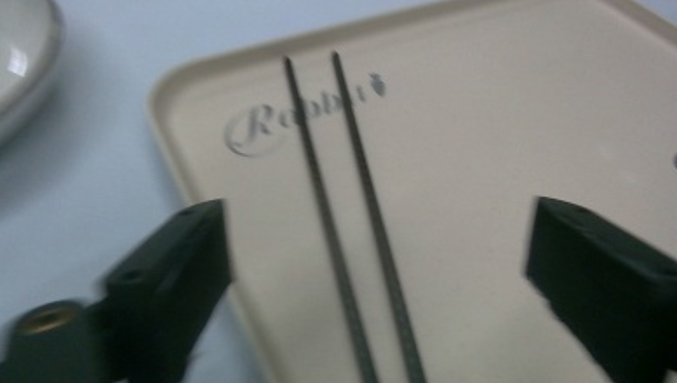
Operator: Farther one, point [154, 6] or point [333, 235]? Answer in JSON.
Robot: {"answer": "point [154, 6]"}
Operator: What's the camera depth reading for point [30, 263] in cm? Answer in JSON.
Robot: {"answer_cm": 14.6}
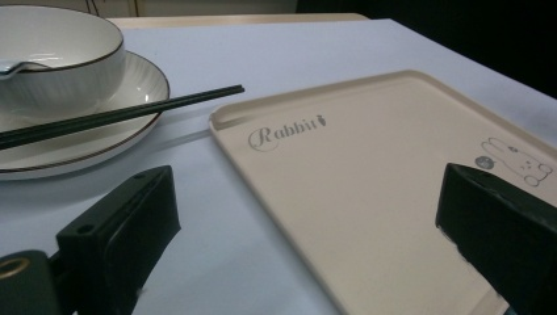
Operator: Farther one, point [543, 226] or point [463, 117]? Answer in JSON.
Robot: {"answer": "point [463, 117]"}
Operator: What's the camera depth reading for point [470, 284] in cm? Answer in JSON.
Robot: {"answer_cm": 20.7}
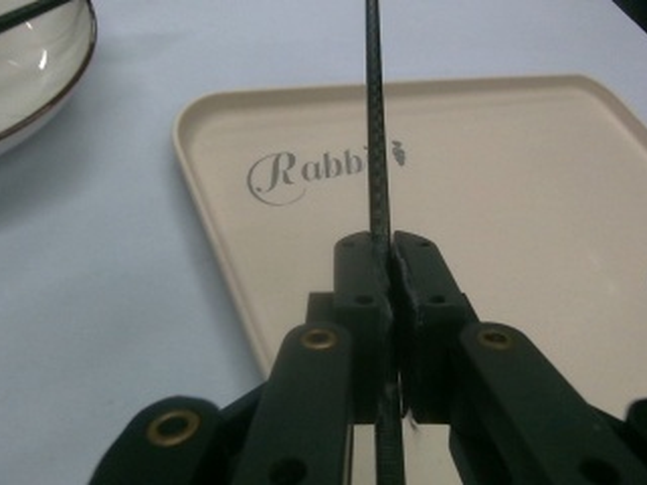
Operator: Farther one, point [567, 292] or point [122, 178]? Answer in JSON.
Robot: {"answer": "point [567, 292]"}
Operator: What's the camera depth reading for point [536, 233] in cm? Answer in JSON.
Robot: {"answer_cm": 26.0}
